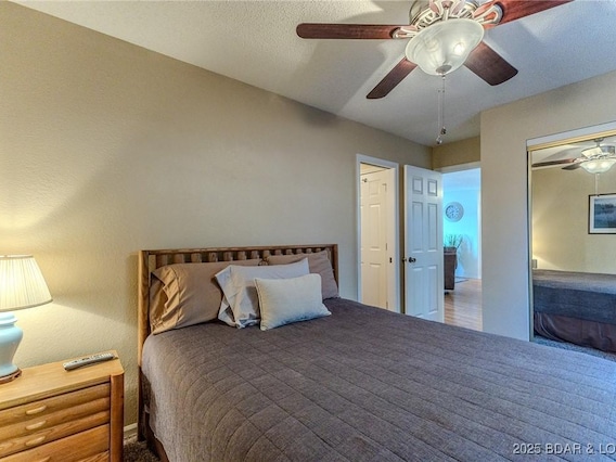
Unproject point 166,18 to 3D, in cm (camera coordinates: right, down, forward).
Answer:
(-86, -130, 184)

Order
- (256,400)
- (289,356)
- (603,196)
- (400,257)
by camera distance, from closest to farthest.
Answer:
(256,400), (289,356), (603,196), (400,257)

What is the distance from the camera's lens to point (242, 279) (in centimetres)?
202

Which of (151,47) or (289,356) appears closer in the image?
(289,356)

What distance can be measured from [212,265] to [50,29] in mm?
1711

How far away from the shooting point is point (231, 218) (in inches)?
98.7

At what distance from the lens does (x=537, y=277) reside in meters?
2.85

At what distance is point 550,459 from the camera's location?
73 centimetres

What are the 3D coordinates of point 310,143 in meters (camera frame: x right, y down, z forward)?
(0.04, -0.90, 3.03)

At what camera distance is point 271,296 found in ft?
6.23

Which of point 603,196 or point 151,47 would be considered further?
point 603,196

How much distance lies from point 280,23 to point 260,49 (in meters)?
0.30

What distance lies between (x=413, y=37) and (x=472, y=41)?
10.0 inches

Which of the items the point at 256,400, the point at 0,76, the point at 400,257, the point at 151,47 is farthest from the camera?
the point at 400,257

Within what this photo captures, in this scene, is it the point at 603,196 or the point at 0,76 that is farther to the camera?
the point at 603,196

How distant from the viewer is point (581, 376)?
3.71ft

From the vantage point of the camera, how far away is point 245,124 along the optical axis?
2589mm

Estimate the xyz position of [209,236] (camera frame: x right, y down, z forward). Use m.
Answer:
(-0.78, 0.05, 2.39)

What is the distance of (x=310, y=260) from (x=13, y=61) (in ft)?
7.42

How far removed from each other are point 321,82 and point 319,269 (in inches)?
64.0

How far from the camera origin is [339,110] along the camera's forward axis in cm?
309

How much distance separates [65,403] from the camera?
142cm

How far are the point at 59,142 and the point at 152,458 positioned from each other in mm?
1976
